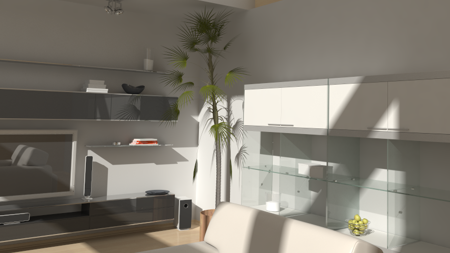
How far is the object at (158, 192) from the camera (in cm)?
575.1
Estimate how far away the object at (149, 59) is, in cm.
582.4
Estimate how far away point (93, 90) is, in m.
5.329
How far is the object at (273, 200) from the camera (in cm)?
462.9
